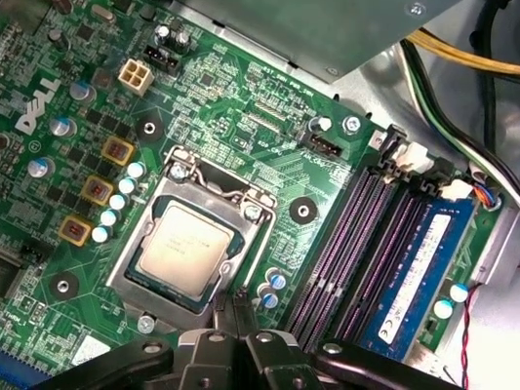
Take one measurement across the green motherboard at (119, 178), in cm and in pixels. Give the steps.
True span ≈ 15.9 cm
Opposite edges: (22, 359), (201, 28)
Apparent span = sqrt((201 - 22)^2 + (359 - 28)^2) = 376 px
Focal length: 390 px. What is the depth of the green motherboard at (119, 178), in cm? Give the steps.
Depth = focal length * true span / apparent span = 390 * 15.9 / 376 = 16.5 cm
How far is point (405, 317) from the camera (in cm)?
14.2
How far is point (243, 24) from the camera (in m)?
0.17
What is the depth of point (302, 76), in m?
0.18
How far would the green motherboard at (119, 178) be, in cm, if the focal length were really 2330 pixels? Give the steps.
Depth = focal length * true span / apparent span = 2330 * 15.9 / 376 = 98.5 cm
